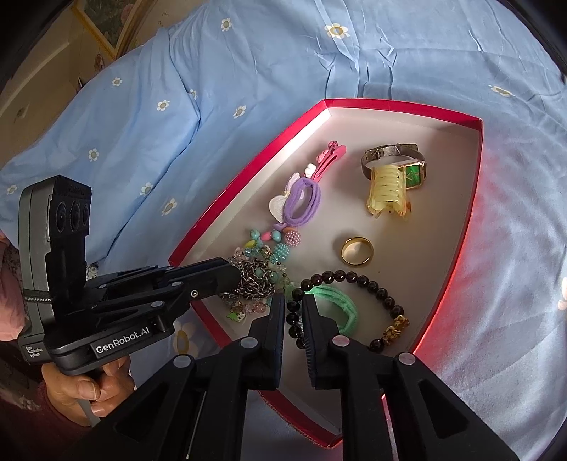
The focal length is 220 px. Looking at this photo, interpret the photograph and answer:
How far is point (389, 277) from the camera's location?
0.125m

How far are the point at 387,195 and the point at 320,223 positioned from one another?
0.061 metres

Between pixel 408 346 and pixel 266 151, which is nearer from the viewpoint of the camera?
pixel 408 346

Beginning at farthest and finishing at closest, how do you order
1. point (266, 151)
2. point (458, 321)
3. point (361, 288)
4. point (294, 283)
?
point (266, 151)
point (294, 283)
point (361, 288)
point (458, 321)

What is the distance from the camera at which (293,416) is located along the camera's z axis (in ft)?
0.274

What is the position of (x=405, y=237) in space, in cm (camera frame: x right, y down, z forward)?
(8.0, -0.4, 13.4)

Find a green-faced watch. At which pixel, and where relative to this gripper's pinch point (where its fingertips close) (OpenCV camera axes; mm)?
[415, 176], offset (98, -89, 14)

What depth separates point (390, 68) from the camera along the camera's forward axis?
26.9 centimetres

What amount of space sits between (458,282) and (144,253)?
0.453 m

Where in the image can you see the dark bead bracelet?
(354, 280)

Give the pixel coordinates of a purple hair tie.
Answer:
[303, 207]

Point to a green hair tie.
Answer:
[340, 305]

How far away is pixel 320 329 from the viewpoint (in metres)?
0.088

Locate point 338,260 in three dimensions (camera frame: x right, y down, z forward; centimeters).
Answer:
(3.5, 1.2, 15.0)

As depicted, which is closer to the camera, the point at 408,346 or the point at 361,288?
the point at 408,346

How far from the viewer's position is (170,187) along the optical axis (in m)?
0.459

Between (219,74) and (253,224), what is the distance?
583 mm

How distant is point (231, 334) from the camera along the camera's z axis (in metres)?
0.150

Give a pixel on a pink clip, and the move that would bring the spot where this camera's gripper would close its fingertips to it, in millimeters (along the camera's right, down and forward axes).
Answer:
(328, 160), offset (38, -118, 71)

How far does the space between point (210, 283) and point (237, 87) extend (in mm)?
576

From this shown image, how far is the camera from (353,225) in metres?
0.159

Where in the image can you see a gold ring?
[357, 250]

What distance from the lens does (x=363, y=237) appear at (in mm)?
150
